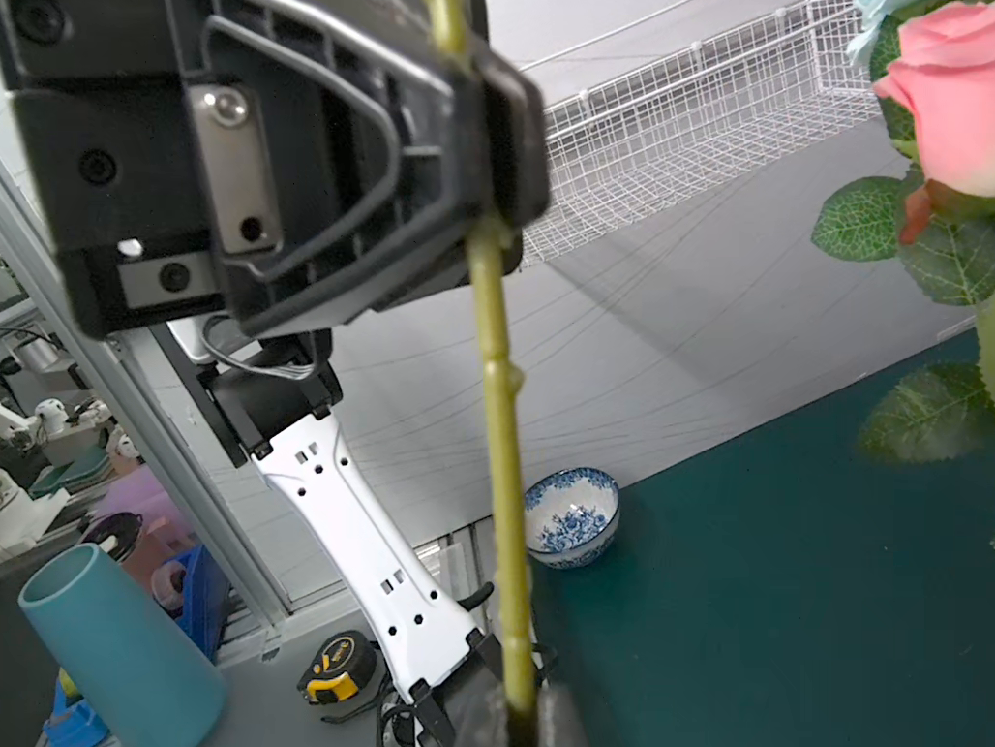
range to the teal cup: 24.5 inches.
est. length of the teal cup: 8.7 inches.
